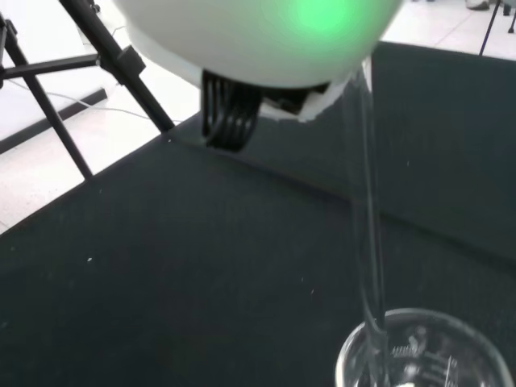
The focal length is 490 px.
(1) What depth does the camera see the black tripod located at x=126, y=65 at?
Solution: Around 560 mm.
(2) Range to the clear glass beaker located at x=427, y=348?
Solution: About 228 mm from the camera.
